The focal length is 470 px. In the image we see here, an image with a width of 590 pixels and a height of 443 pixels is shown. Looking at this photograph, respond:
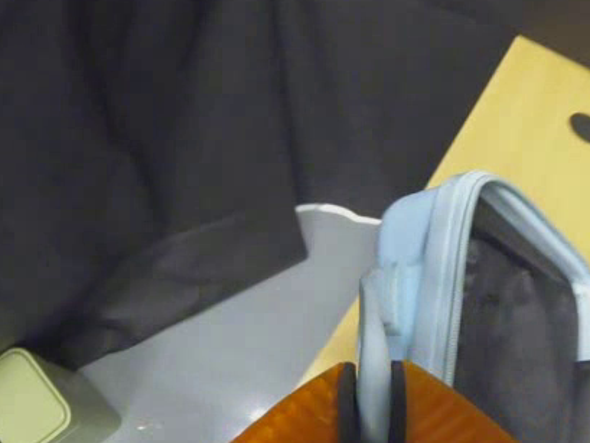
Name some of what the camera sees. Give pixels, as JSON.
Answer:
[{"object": "suitcase lid", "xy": [416, 276]}]

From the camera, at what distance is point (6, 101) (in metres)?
0.45

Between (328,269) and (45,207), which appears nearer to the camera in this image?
(45,207)

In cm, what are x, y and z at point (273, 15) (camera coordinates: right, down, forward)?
(-4.4, -34.9, 63.4)

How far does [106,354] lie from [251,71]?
73.4 centimetres

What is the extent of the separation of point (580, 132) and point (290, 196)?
60.6 centimetres

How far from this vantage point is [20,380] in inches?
27.81

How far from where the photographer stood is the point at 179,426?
860 millimetres

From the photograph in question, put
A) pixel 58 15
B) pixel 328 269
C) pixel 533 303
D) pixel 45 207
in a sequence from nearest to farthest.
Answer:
pixel 533 303 → pixel 58 15 → pixel 45 207 → pixel 328 269

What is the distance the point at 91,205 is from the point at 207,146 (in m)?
0.22

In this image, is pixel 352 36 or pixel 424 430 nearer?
pixel 424 430

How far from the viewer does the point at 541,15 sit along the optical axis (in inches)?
19.56

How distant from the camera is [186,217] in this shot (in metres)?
0.84

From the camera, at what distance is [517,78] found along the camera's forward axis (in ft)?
1.72

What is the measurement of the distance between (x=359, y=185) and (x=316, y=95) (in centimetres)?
29.1

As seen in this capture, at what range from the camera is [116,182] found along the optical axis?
67.0cm

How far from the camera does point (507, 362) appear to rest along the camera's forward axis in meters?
0.31

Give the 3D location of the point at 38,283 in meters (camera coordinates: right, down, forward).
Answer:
(-0.428, 0.122, 0.675)
